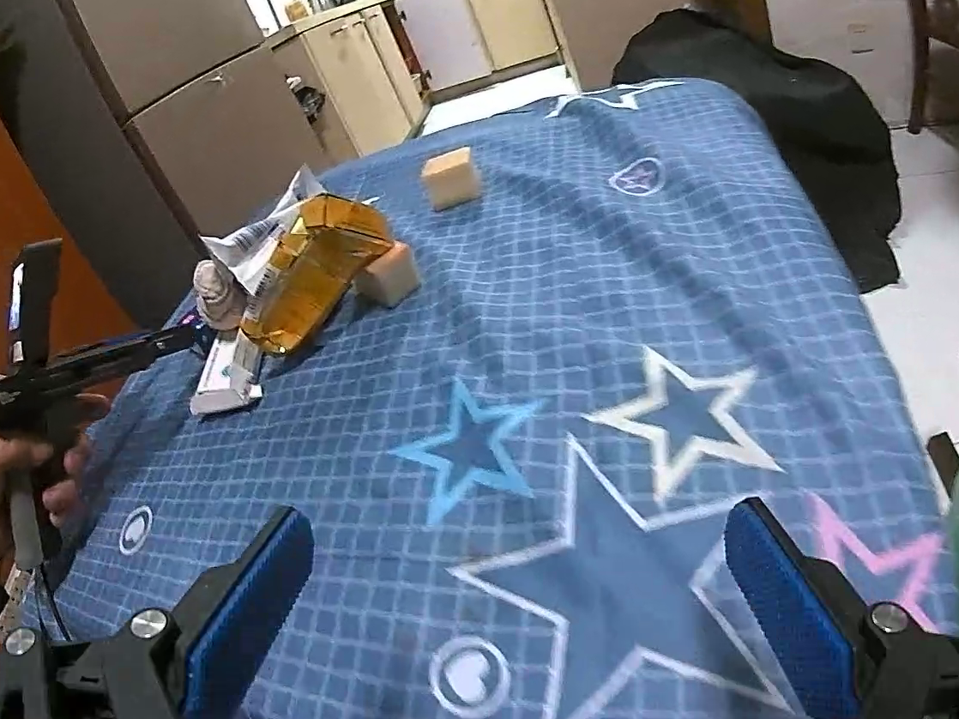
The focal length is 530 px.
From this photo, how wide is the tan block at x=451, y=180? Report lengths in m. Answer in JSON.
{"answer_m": 0.043}

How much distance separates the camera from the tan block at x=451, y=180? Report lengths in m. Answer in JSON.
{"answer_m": 0.383}

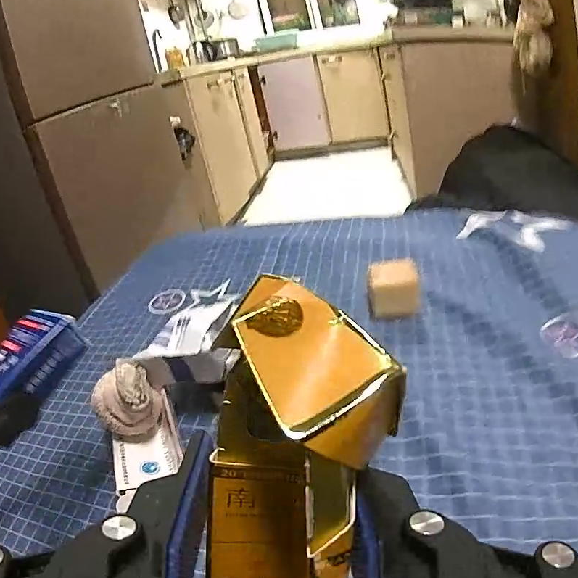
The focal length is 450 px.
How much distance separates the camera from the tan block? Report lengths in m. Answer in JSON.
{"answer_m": 0.347}

